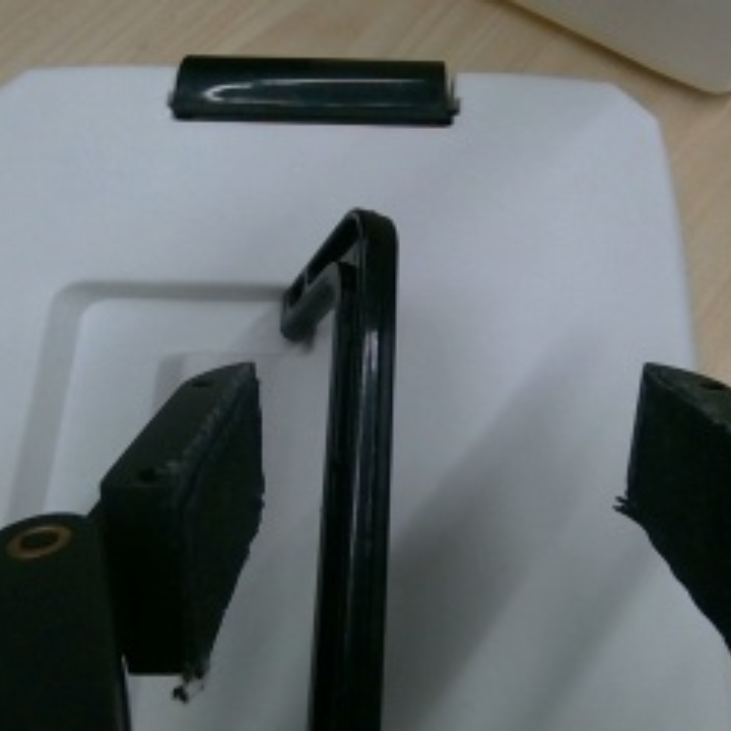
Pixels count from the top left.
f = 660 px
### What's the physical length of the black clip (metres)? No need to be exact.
0.07 meters.

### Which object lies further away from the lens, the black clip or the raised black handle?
The black clip.

